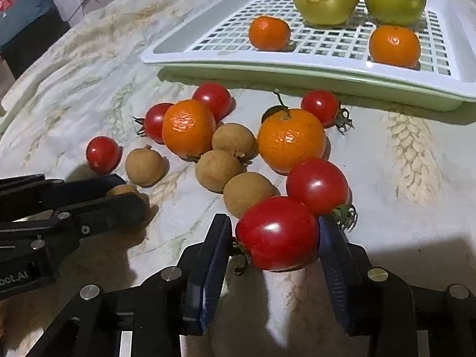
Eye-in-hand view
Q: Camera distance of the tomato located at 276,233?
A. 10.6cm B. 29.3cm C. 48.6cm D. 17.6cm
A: A
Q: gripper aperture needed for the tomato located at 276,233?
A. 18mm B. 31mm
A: B
